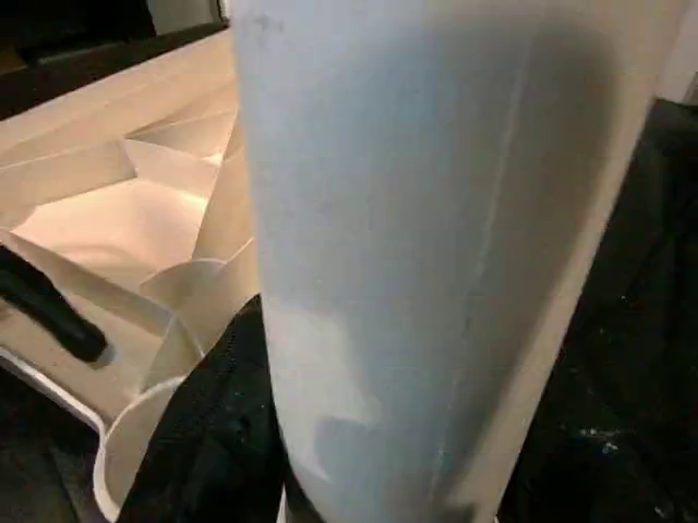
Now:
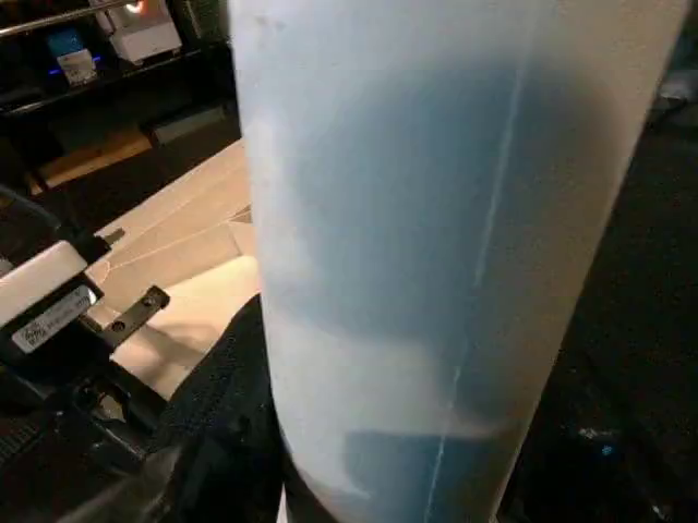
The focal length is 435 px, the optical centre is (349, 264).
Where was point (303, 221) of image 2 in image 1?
moved
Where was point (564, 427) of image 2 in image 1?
on the gripper
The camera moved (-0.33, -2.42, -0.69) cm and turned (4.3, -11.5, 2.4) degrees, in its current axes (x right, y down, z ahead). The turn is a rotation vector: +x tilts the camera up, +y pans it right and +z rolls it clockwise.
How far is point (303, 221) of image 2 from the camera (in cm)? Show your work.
Match in image 1: it moved, so can't triangulate
Depth by eye ~ 5.1 cm
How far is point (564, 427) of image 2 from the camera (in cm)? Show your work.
Match in image 1: it moves with the camera, so can't triangulate
Depth by eye ~ 6.8 cm
